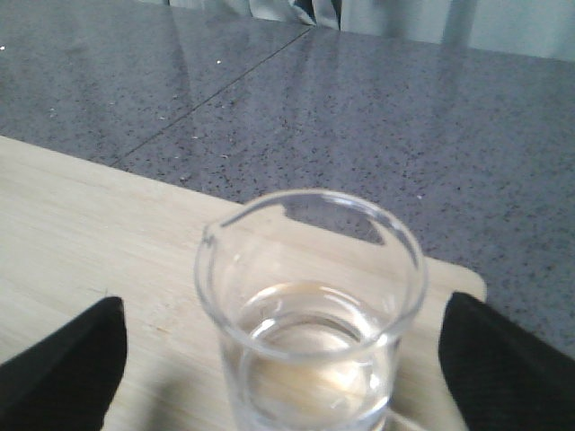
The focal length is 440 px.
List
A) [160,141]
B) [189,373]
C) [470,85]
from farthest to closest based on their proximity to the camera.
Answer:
1. [470,85]
2. [160,141]
3. [189,373]

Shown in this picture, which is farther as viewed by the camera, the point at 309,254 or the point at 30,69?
the point at 30,69

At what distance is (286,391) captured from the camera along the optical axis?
130 mm

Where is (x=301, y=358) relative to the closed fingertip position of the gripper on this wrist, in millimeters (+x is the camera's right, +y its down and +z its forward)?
(2, 13, 13)

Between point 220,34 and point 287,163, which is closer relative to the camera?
point 287,163

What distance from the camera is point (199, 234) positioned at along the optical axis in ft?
0.621

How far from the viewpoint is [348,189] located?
0.246 meters

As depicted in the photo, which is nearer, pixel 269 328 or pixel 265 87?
pixel 269 328

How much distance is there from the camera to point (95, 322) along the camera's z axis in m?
0.098

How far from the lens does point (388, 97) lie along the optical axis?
340 mm

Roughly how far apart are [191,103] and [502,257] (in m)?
0.237

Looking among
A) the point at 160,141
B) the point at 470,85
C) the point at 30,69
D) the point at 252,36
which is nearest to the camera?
the point at 160,141

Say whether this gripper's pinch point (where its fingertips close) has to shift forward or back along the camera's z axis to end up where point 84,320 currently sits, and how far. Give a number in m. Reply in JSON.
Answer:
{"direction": "back", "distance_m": 0.019}

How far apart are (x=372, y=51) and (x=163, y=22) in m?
0.236

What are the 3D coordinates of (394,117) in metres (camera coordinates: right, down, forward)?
(0.074, -0.063, 0.314)

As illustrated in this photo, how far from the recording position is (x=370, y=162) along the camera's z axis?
0.876 feet

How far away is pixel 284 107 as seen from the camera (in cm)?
32.8

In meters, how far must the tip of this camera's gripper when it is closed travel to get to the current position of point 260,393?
0.027

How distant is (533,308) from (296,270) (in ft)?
0.318

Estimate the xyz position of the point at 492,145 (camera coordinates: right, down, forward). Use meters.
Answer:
(0.129, -0.039, 0.283)

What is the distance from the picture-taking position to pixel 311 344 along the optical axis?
0.476 feet

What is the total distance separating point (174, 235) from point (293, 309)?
0.065 metres

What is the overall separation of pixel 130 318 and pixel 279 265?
57mm

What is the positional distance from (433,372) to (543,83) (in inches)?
12.17

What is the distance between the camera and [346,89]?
353 mm

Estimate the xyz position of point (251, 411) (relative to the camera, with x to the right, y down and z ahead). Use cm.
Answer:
(-1.1, 5.8, 12.5)

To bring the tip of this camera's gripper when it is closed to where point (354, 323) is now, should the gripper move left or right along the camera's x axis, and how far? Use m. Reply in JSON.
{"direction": "right", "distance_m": 0.021}
